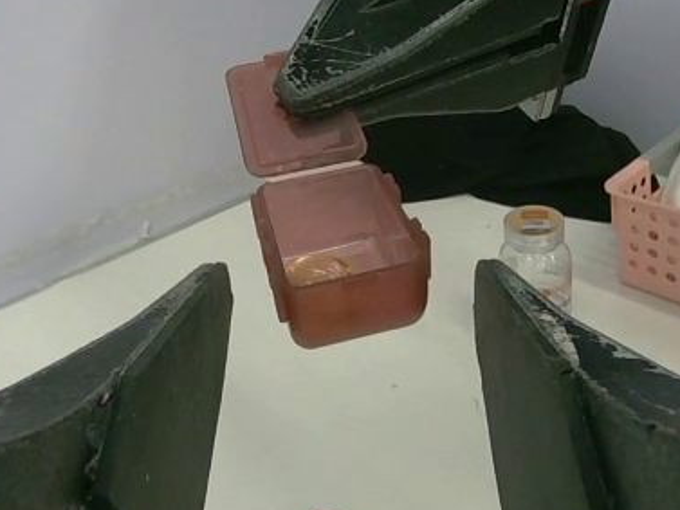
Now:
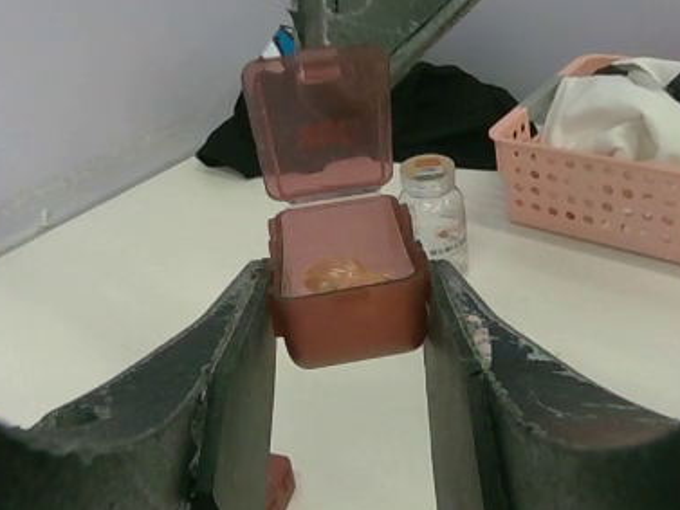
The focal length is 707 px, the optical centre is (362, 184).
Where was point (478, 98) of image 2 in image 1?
[595, 142]
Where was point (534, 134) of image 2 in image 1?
[655, 189]
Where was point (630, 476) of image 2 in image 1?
on the gripper
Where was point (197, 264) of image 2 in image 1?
hidden
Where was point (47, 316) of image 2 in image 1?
hidden
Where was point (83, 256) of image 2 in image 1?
[177, 274]
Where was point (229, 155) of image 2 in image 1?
hidden
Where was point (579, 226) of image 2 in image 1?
out of view
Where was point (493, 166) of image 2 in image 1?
[606, 220]
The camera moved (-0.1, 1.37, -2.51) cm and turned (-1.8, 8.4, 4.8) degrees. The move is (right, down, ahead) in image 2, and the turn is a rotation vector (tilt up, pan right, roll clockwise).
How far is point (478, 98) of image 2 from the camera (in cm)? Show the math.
Match in image 1: (595, 142)
Lens distortion: small
Without the rotation = (595, 142) rotated by (1.8, -8.4, -4.8) degrees = (480, 107)
Disparity in y = 107 - 98 = 9 px, too small to triangulate
Estimated depth: about 75.7 cm
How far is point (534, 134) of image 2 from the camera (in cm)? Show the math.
Match in image 1: (655, 189)
Lens distortion: small
Without the rotation = (655, 189) rotated by (1.8, -8.4, -4.8) degrees = (539, 148)
Disparity in y = 148 - 134 = 14 px
Pixels from centre = 148 - 184 = -36 px
Depth = (focal length * move down - pixels from centre * move ahead) / disparity = (707 * 1.37 - (-36) * (-2.51)) / 14 = (968.59 - 90.36) / 14 = 878.23 / 14 = 62.7 cm
